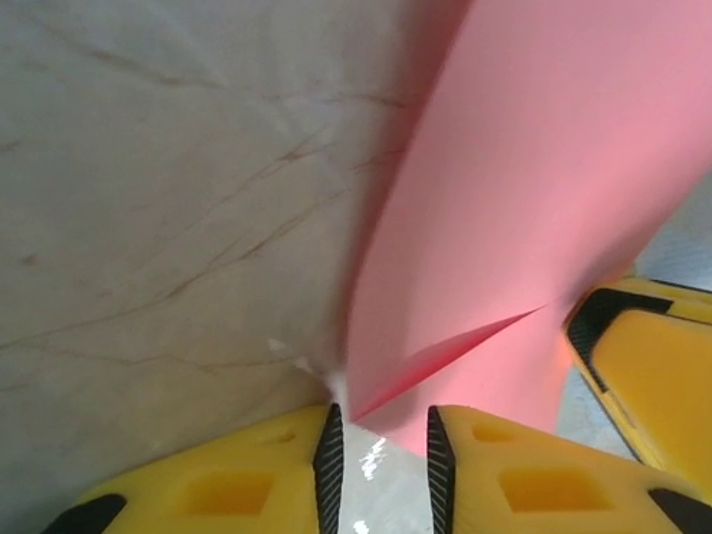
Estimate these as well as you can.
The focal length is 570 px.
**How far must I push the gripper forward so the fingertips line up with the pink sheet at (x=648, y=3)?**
Roughly 2.1 centimetres.

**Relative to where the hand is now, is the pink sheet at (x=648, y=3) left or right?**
Right.

